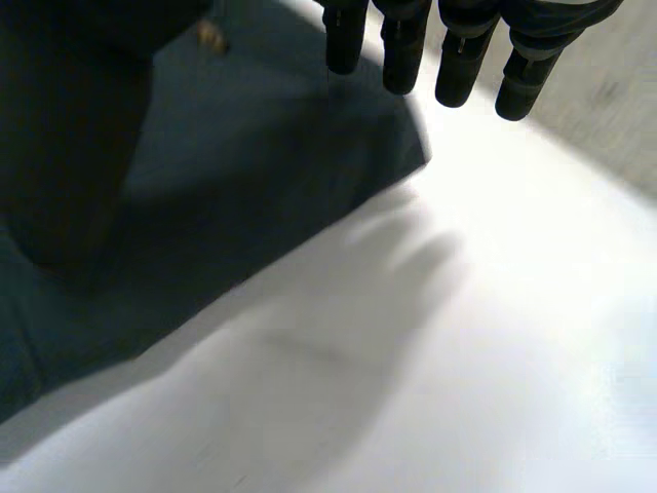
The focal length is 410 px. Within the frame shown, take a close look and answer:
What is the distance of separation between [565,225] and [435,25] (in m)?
0.430

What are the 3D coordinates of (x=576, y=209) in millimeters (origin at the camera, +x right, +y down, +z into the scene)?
(189, -26, 301)

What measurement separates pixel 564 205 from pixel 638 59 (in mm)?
289

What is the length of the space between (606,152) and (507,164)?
27.3cm

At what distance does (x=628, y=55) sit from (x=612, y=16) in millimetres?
47

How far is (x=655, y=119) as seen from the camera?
1.488 feet

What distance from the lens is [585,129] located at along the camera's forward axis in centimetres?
50.0

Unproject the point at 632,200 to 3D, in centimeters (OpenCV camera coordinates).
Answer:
(28.7, -4.0, 37.4)

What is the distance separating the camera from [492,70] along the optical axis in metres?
0.546

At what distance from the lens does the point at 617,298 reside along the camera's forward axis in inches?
8.93

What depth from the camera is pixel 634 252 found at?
0.285 m

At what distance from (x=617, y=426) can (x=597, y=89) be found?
0.456 meters

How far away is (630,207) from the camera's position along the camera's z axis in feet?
1.164

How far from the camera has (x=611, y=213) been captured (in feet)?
1.067

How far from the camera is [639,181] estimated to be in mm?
453

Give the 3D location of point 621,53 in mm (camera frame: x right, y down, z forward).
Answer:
(336, -214, 454)

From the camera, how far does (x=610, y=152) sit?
1.609 feet
